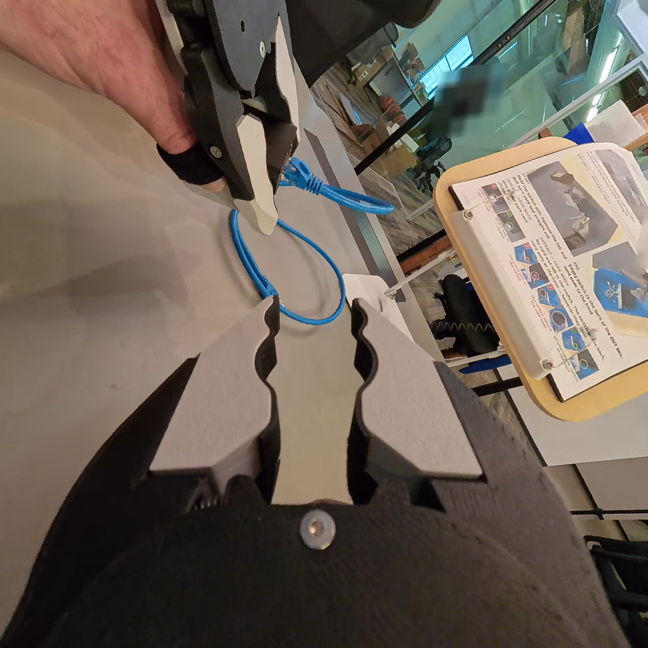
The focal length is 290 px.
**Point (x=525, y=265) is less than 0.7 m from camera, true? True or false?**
true

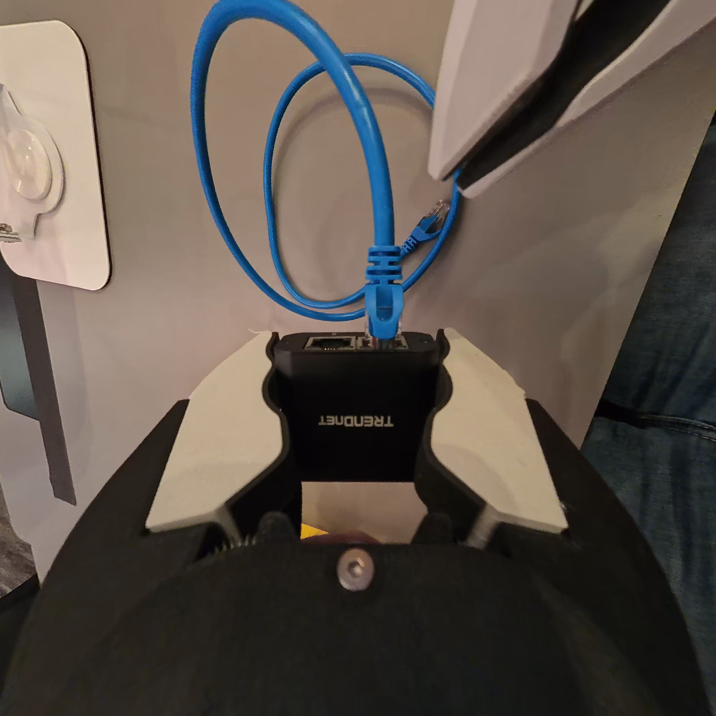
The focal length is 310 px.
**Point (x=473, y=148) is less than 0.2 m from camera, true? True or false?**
true

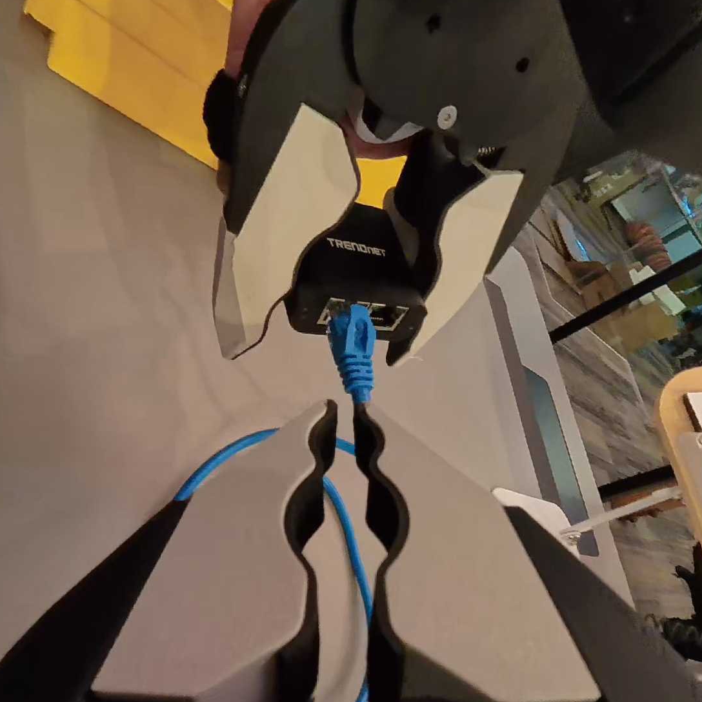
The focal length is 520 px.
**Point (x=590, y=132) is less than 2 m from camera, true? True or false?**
true

